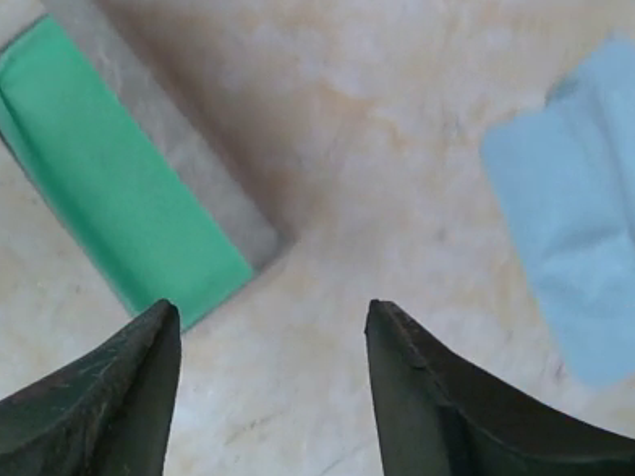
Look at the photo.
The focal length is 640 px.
The camera is separated from point (629, 434) by 0.31 m.
The extra depth of point (182, 473) over point (433, 433) is 0.22 m.
The camera's distance to point (609, 267) comes out to 0.30 m.
